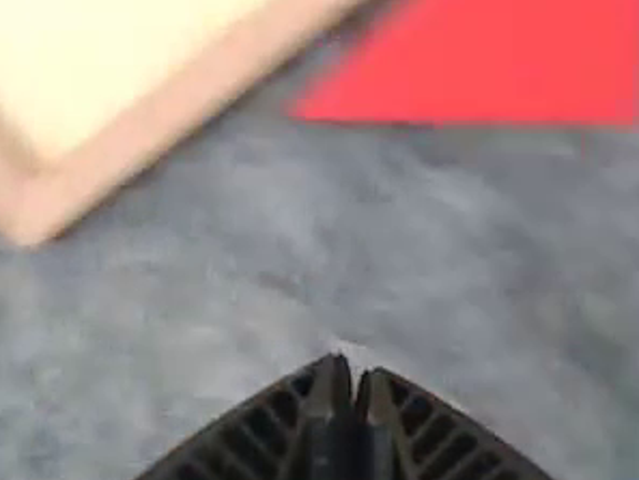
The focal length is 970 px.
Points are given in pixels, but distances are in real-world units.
the point at (285,246) to the point at (5,420) straight line = 6 cm
camera-to-point at (584,199) distance = 19 cm
the point at (302,121) z-depth = 19 cm
